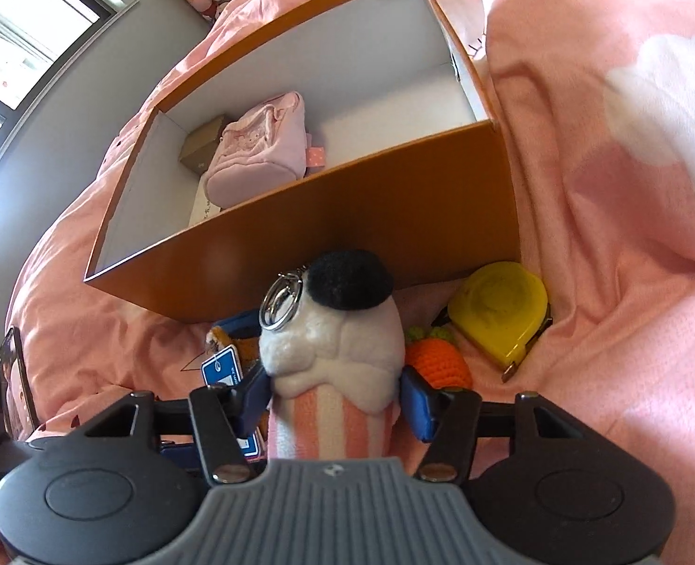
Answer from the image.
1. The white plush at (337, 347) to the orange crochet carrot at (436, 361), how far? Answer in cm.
~6 cm
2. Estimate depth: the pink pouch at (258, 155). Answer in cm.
~25 cm
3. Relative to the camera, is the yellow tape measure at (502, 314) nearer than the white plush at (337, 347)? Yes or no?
No
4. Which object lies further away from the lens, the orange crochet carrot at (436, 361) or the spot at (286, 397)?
The orange crochet carrot at (436, 361)
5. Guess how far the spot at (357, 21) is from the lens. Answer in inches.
~9 in
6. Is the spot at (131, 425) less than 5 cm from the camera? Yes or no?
No
